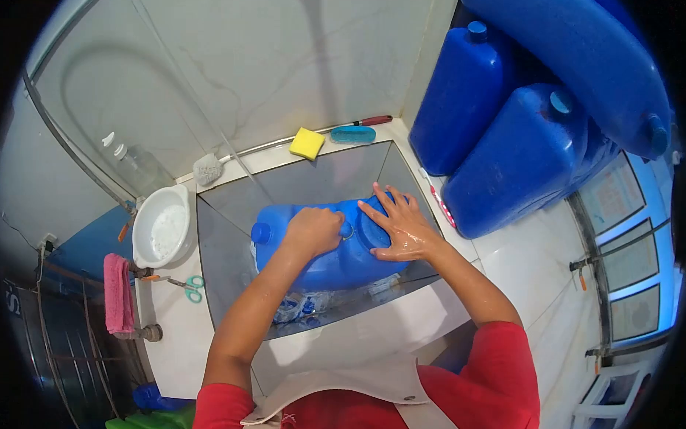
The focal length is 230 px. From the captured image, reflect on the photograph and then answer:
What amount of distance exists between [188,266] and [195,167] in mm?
253

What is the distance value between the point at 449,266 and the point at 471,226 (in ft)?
0.587

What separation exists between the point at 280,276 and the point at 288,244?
0.178 ft

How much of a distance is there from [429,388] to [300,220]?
31.5cm

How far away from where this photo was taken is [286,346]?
0.410m

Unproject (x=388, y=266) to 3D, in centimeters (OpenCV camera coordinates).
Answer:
(9.0, 10.4, 43.9)

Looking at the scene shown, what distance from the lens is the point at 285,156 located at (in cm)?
59.6

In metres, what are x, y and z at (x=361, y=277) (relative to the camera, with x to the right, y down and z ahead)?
(0.038, 0.125, 0.441)

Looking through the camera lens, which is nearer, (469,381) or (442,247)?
(469,381)

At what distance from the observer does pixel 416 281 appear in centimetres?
84.8

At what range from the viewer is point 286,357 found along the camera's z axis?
40.2cm

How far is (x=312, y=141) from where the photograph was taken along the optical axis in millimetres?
572

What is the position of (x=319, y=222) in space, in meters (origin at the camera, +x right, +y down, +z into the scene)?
(-0.038, 0.012, 0.368)

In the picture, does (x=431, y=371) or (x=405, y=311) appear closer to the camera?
(x=431, y=371)

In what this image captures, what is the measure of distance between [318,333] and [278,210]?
0.875 feet

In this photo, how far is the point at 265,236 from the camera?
0.389 meters

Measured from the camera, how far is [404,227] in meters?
0.381

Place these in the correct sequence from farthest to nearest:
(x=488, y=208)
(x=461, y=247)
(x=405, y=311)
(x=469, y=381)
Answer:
(x=461, y=247) > (x=405, y=311) > (x=488, y=208) > (x=469, y=381)

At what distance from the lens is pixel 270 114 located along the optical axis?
51.2 centimetres

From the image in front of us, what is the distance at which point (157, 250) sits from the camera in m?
0.452

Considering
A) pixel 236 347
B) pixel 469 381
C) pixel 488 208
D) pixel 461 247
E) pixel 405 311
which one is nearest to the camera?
pixel 469 381

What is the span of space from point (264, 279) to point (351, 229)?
0.615 feet
